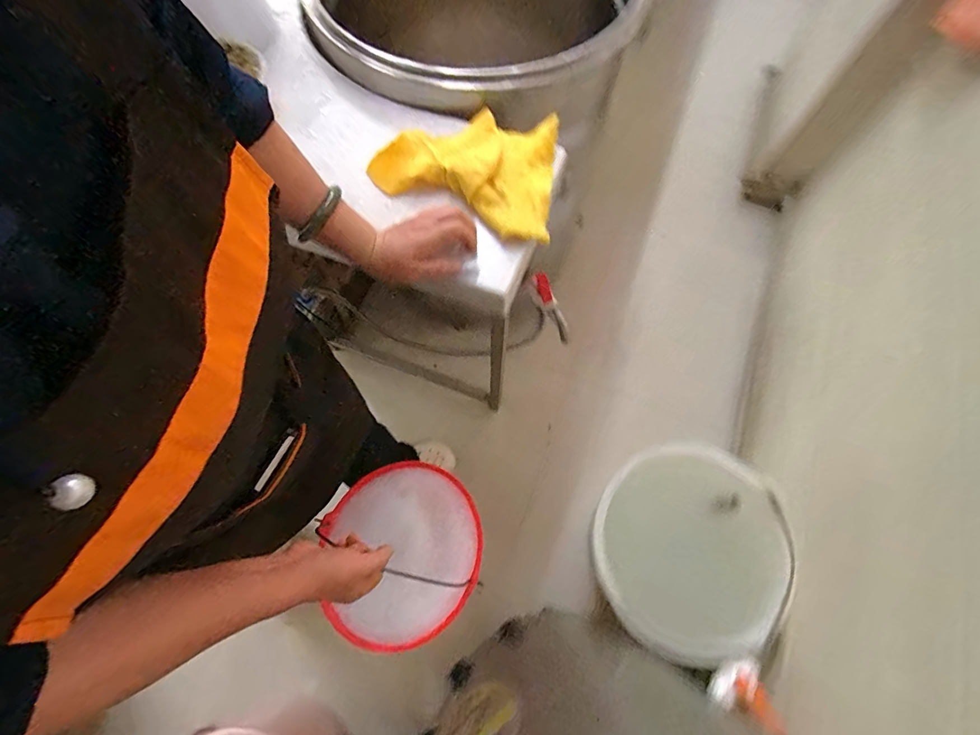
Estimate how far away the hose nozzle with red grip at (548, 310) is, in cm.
104.6
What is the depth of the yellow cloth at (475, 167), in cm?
56.9
